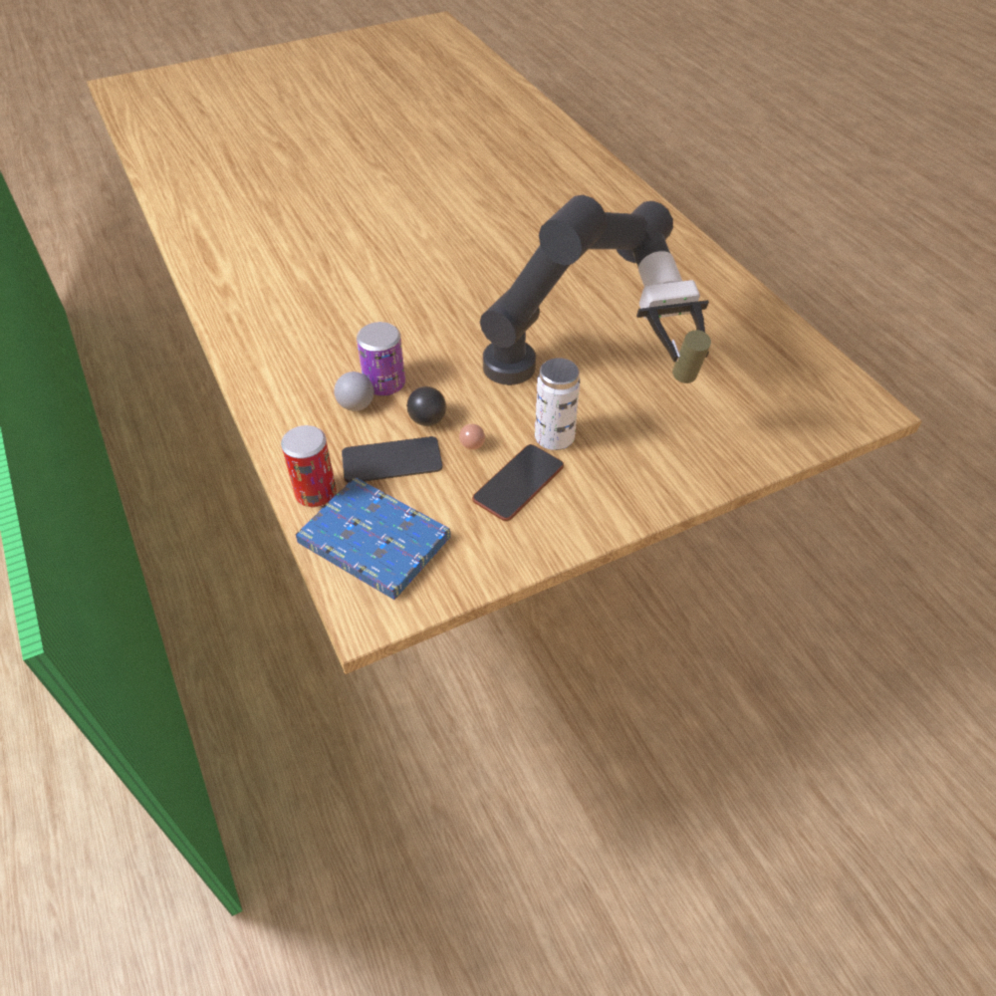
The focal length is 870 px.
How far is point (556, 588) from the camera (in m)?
2.051
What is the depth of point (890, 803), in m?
1.723
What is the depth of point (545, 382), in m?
1.337
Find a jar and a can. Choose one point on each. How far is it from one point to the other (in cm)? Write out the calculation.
Jar: pixel (557, 403), depth ≈ 135.3 cm
Can: pixel (381, 357), depth ≈ 145.0 cm
Gap across the image ≈ 29.9 cm
Depth gap = 145.0 - 135.3 = 9.7 cm
Straight-line distance = sqrt(gap across the image^2 + depth gap^2) = sqrt(29.9^2 + 9.7^2) = 31.4 cm
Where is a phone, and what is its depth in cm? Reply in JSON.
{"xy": [518, 482], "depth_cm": 138.3}
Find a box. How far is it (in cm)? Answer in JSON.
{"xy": [373, 537], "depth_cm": 129.2}
